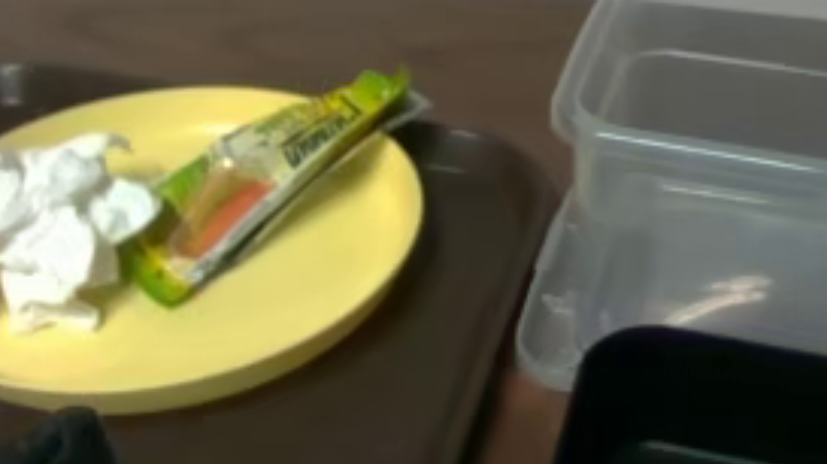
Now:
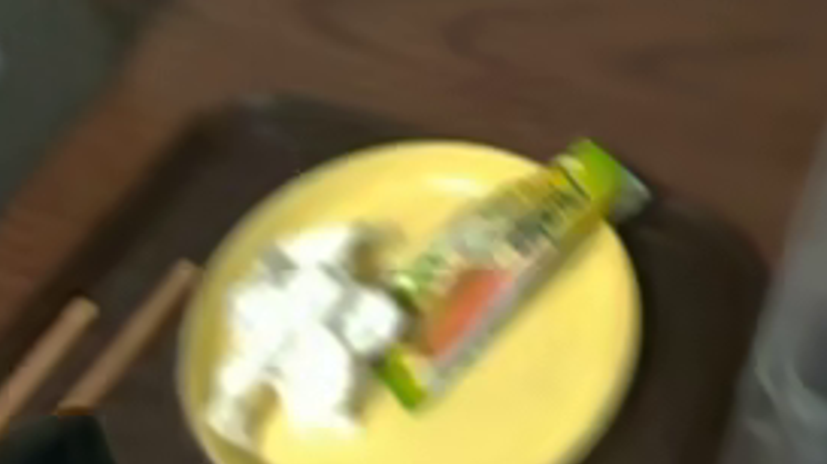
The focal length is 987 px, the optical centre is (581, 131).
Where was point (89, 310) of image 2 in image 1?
out of view
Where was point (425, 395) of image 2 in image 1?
[179, 290]
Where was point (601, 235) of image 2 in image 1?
[384, 143]
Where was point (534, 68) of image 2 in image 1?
[311, 58]
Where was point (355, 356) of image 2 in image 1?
[103, 241]
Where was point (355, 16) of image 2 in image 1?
[120, 25]
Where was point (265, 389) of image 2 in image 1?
out of view
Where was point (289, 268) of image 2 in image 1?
[26, 166]
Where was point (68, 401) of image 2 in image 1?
out of view
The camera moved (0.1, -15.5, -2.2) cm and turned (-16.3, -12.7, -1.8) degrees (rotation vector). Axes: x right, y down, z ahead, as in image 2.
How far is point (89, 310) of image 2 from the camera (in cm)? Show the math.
Match in image 1: out of view, so can't triangulate
Depth ≈ 43.0 cm
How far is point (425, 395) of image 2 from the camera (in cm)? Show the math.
Match in image 1: (179, 290)
Lens distortion: small
With the camera's turn undone = (179, 290) rotated by (16.3, 12.7, 1.8) degrees = (418, -4)
Disparity in y = -4 - 395 = -399 px
Pixels from centre = -4 - 131 = -135 px
Depth = (focal length · move down - pixels from centre · move ahead) / disparity = (987 · (-15.5) - (-135) · (-2.2)) / (-399) = (-15298.5 - 297) / (-399) = -15595.5 / (-399) = 39.1 cm
